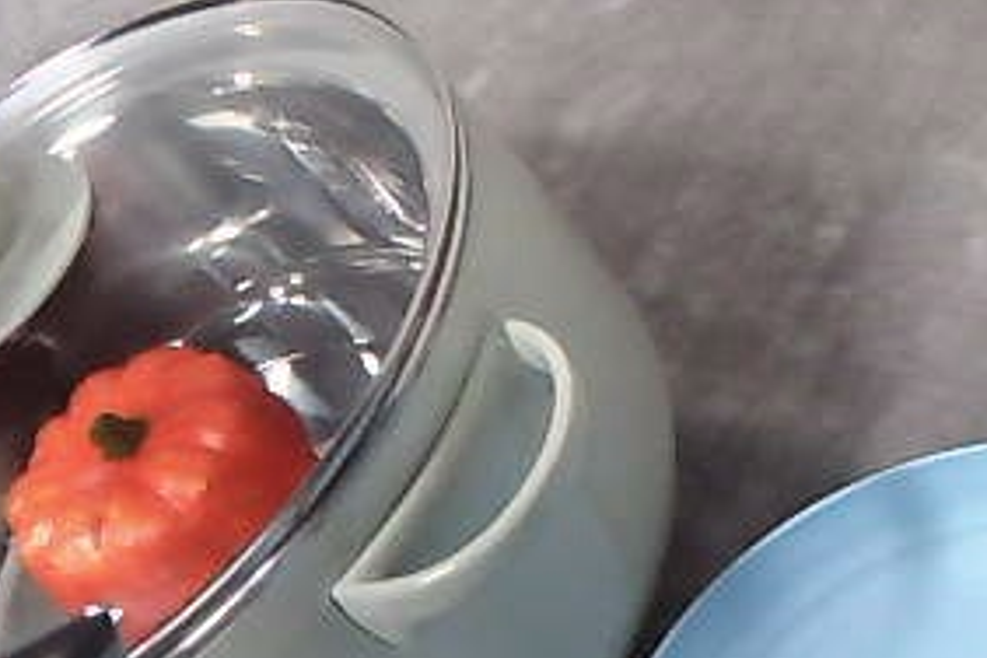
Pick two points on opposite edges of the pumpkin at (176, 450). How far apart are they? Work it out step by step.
True size ≈ 7.5 cm
Opposite edges: (43, 584), (253, 374)
Apparent size = √((253 - 43)² + (584 - 374)²) = 297 px
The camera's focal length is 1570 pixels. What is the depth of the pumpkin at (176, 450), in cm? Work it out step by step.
Distance from the camera = focal length × true size / apparent size = 1570 × 7.5 / 297 = 39.6 cm
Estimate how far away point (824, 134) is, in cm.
51.1
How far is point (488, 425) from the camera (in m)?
0.342
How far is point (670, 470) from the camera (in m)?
0.415
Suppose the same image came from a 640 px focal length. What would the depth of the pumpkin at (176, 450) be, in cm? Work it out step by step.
Distance from the camera = focal length × true size / apparent size = 640 × 7.5 / 297 = 16.2 cm
